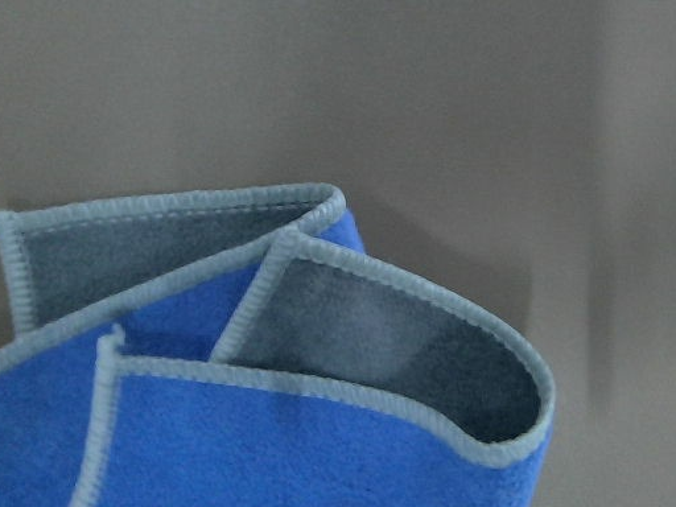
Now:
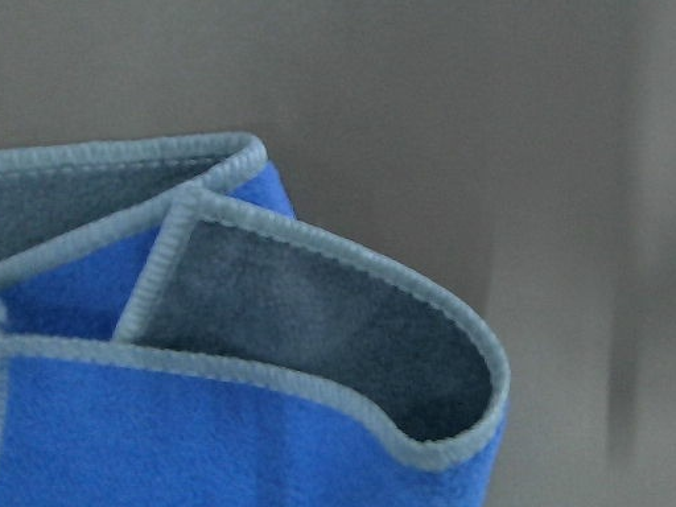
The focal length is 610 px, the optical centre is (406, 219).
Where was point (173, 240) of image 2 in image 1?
[270, 275]
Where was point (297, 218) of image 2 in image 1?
[370, 255]
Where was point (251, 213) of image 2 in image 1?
[337, 252]
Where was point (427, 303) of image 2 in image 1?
[479, 328]
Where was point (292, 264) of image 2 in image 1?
[368, 295]
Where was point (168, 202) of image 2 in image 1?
[268, 243]
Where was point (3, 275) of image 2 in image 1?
[120, 305]
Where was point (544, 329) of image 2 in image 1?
[574, 351]
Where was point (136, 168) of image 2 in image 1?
[231, 213]
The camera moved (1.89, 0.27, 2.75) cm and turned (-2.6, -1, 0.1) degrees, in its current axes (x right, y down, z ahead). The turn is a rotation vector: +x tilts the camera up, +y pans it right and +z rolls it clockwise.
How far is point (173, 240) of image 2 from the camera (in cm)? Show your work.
Same point in image 1: (270, 275)
Lens distortion: small
With the camera's turn undone = (270, 275) rotated by (2.6, 1, -0.1) degrees = (282, 247)
Parallax in x = 282 − 173 = 109 px
Pixels from centre = 282 − 406 = -124 px
Depth = (focal length × move right − pixels from centre × move ahead) / parallax = (610 × 1.89 − (-124) × 2.75) / 109 = (1152.9 − (-341)) / 109 = 1493.9 / 109 = 13.7 cm
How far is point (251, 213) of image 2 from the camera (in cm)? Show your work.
Same point in image 1: (337, 252)
Lens distortion: small
With the camera's turn undone = (337, 252) rotated by (2.6, 1, -0.1) degrees = (348, 224)
Parallax in x = 348 − 251 = 97 px
Pixels from centre = 348 − 406 = -58 px
Depth = (focal length × move right − pixels from centre × move ahead) / parallax = (610 × 1.89 − (-58) × 2.75) / 97 = (1152.9 − (-159.5)) / 97 = 1312.4 / 97 = 13.5 cm
